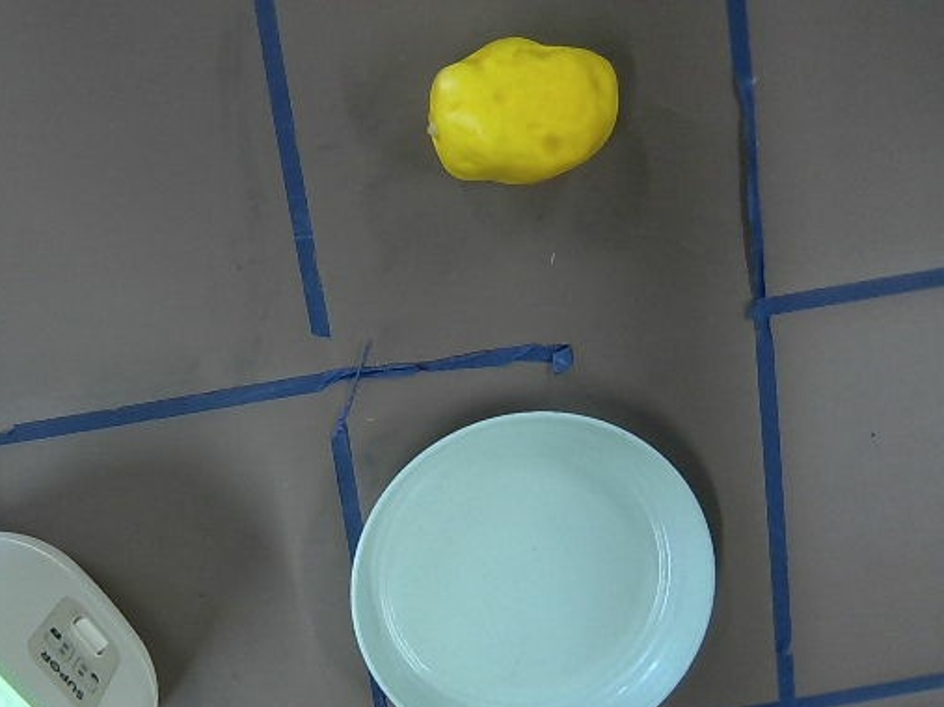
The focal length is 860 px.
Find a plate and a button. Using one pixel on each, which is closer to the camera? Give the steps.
Plate: pixel (537, 577), depth ≈ 47.7 cm
Button: pixel (90, 633), depth ≈ 41.3 cm
Depths: 41.3 < 47.7
Closer to the camera: button
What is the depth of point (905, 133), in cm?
44.2
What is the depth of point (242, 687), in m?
0.50
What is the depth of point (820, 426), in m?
0.47
